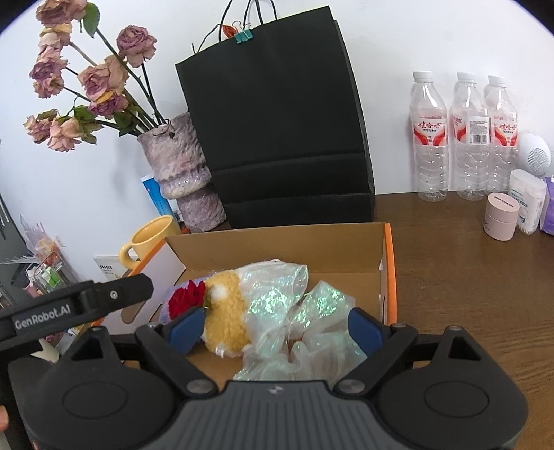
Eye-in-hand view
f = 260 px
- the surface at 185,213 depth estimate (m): 0.51
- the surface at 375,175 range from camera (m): 0.45
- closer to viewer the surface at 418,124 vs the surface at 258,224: surface at 418,124
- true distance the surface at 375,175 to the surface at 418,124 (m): 0.14
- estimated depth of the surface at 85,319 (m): 0.09
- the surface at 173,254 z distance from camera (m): 0.40
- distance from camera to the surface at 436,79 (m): 0.29
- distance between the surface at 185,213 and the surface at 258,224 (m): 0.17
